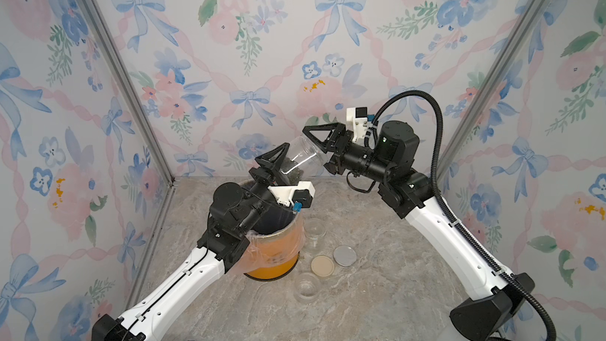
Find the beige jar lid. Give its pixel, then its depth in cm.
(322, 265), 95.8 cm
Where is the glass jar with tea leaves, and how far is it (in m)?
(316, 232), 0.930 m
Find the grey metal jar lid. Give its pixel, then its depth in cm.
(343, 256), 99.2 cm
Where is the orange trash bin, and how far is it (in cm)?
(276, 272), 94.0 cm
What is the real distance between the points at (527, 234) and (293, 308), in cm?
71.0
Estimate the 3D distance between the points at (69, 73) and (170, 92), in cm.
30.7
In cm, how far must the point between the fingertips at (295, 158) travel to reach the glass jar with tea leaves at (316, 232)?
36.1
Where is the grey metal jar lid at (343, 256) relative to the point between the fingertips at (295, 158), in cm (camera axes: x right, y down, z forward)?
18.2, 28.5, 35.6
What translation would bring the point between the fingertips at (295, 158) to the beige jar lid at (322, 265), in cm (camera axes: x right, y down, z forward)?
10.4, 31.2, 32.2
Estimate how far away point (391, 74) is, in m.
0.923
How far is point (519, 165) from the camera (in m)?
0.821
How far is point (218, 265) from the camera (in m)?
0.511
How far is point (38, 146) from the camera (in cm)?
59.0
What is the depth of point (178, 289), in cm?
46.4
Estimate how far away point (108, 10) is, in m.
0.772
